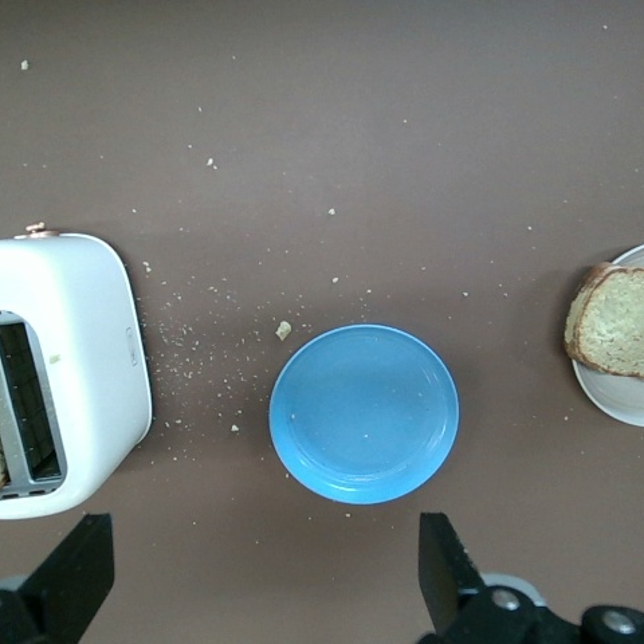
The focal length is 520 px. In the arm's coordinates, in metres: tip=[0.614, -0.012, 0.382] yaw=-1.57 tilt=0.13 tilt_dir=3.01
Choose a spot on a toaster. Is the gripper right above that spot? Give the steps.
Toaster: at (97, 336)
Where the gripper would land: (297, 308)
Error right in the image ≈ -0.164 m
Error up in the image ≈ 0.000 m
Image right, in the arm's axes = (cos(yaw), sin(yaw)) = (cos(-1.57), sin(-1.57)) = (0.001, -1.000)
Image up, in the arm's axes = (-sin(yaw), cos(yaw)) = (1.000, 0.001)
Move = error right * image right + error up * image up = -0.164 * (0.001, -1.000) + 0.000 * (1.000, 0.001) = (0.000, 0.164) m
Target = tip + move = (0.614, -0.012) + (0.000, 0.164) = (0.614, 0.152) m
Distance to move = sqrt(0.000^2 + 0.164^2) = 0.164 m
Lined up (within 0.02 m)? 0.164 >= 0.02, so no
